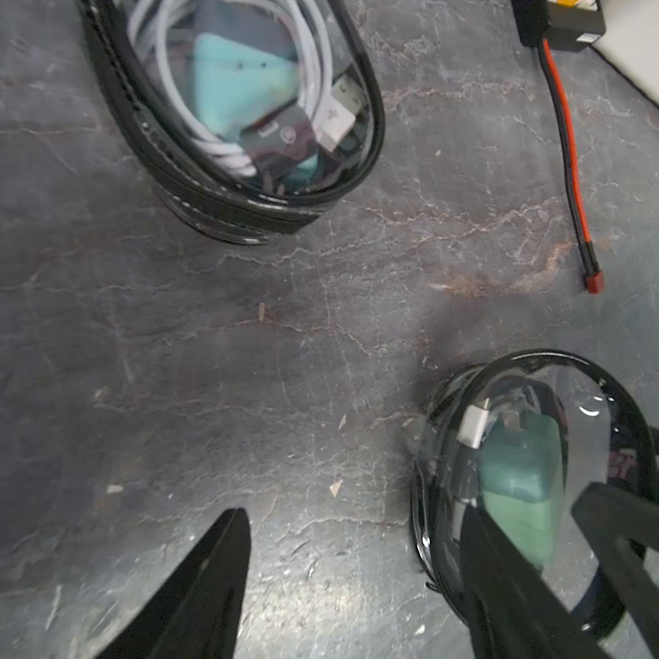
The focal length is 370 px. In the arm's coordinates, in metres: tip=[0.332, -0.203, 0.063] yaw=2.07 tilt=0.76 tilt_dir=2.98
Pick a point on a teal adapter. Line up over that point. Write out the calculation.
Teal adapter: at (235, 75)
Going straight down, the gripper lands at: (281, 477)
Error right in the picture ≈ -0.028 m
Error up in the picture ≈ 0.122 m
Picture right, in the arm's axes = (cos(yaw), sin(yaw)) = (cos(2.07), sin(2.07)) = (-0.479, 0.878)
Picture up, in the arm's axes = (-sin(yaw), cos(yaw)) = (-0.878, -0.479)
Move = error right × picture right + error up × picture up = -0.028 × (-0.479, 0.878) + 0.122 × (-0.878, -0.479) = (-0.094, -0.083) m
New position = tip + move = (0.332, -0.203) + (-0.094, -0.083) = (0.238, -0.286) m
Distance to move = √((-0.094)² + (-0.083)²) = 0.125 m
Lined up already (within 0.02 m)? 0.125 ≥ 0.02, so no
